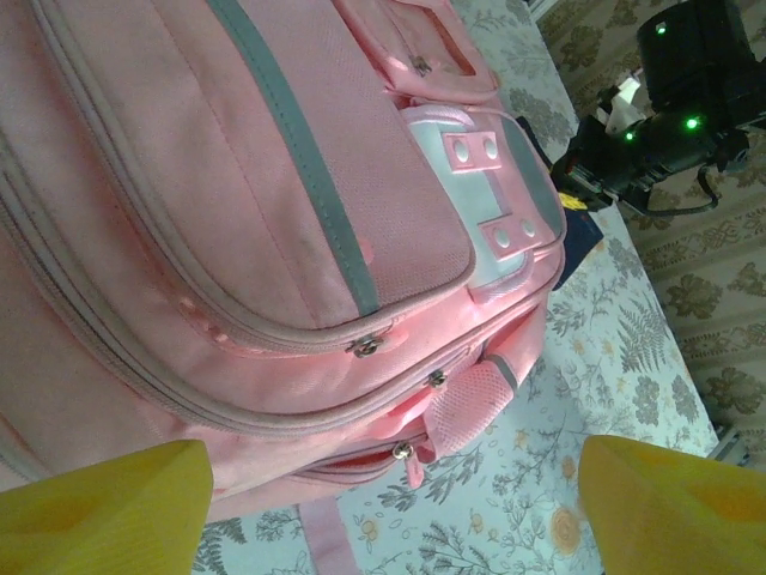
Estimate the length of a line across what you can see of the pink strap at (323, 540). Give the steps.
Actual size ~ 2.5 cm
Endpoints: (309, 545), (346, 534)
Apparent size = sqrt((346 - 309)**2 + (545 - 534)**2) = 39 px
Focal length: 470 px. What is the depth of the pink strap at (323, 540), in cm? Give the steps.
Depth = focal length * actual size / apparent size = 470 * 2.5 / 39 = 30.1 cm
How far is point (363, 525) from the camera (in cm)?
31.7
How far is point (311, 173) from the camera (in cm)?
17.8
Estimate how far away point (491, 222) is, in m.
0.28
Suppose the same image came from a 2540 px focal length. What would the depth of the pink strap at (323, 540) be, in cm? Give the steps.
Depth = focal length * actual size / apparent size = 2540 * 2.5 / 39 = 162.8 cm
